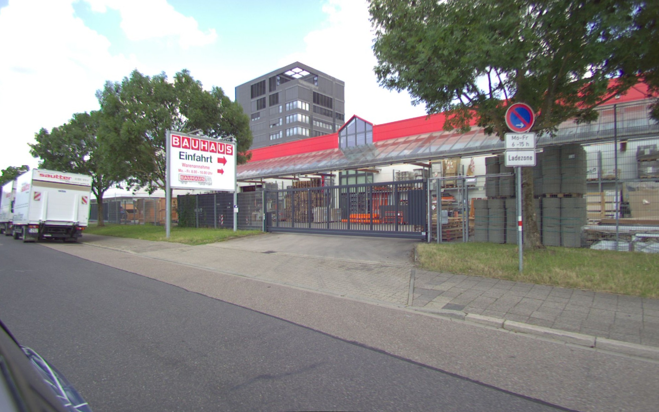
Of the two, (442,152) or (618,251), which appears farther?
(442,152)

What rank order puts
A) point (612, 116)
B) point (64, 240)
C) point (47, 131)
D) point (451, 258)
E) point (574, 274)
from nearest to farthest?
1. point (574, 274)
2. point (451, 258)
3. point (612, 116)
4. point (64, 240)
5. point (47, 131)

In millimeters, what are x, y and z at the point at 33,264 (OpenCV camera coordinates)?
(-8777, 1755, 10314)

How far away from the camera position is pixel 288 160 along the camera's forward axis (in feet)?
133

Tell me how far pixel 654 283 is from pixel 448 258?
12.2 ft

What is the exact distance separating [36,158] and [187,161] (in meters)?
18.8

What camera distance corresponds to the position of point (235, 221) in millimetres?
20860

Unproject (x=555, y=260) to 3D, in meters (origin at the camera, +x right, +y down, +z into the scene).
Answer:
(5.12, 1.20, 7.58)

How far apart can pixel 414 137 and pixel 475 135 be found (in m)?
6.03

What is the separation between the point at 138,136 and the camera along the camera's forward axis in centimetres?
1863

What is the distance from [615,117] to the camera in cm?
964

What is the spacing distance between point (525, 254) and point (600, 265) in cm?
148

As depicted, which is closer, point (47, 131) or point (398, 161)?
point (398, 161)

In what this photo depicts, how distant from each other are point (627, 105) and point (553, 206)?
10.7 ft

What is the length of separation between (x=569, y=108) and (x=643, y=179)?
1678 cm

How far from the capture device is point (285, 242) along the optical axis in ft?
50.5

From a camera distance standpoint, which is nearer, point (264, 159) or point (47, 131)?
point (47, 131)

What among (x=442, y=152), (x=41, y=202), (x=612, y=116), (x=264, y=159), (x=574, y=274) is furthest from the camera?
(x=264, y=159)

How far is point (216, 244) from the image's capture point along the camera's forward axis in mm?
15214

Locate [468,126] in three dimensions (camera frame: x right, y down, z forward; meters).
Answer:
(5.23, -2.75, 12.42)

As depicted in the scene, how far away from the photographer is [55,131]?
30053 mm

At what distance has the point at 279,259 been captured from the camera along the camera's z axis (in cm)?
1061

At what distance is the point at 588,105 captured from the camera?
7.66 metres
